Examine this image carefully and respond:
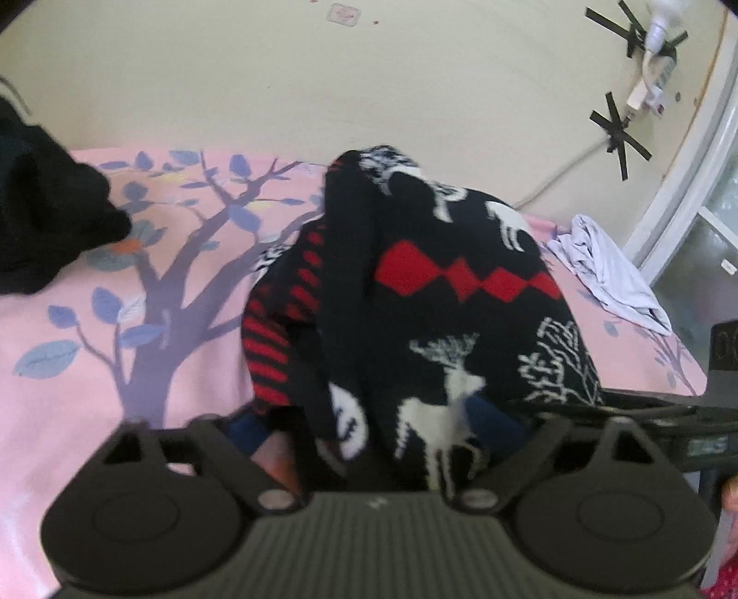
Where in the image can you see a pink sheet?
(92,406)

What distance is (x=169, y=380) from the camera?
0.460 ft

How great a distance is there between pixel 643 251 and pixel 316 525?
87.3cm

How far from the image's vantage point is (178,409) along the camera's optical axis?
0.433ft

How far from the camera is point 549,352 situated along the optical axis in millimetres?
154

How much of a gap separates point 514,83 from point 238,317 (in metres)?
0.458

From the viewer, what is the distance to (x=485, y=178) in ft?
1.548

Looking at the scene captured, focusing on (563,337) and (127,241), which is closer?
(563,337)

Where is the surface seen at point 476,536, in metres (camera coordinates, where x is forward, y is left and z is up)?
(0.046, -0.016, -0.037)

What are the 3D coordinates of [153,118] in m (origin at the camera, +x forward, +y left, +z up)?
(0.290, 0.272, 0.236)

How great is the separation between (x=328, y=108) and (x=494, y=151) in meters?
0.247

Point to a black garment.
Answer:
(42,208)

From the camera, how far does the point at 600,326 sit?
0.347m

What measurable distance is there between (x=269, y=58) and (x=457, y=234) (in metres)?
0.323

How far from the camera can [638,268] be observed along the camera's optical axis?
2.082 ft

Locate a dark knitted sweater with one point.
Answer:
(443, 286)

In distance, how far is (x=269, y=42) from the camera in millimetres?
273

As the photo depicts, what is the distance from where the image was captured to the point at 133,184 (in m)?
0.258

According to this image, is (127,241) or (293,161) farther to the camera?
(293,161)
